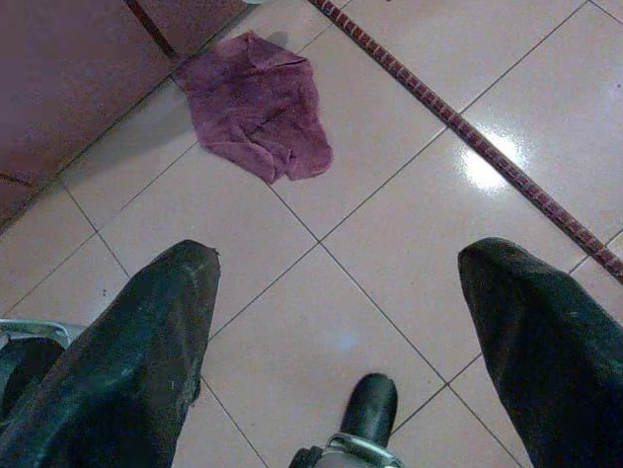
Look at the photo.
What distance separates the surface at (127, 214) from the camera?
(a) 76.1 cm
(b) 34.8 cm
a
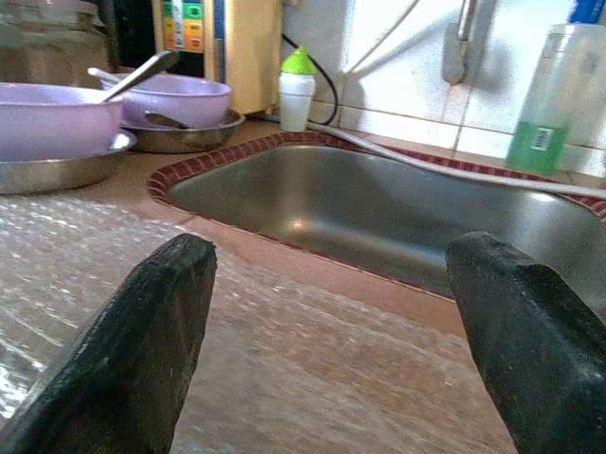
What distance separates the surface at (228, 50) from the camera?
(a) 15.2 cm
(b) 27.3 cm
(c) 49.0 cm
c
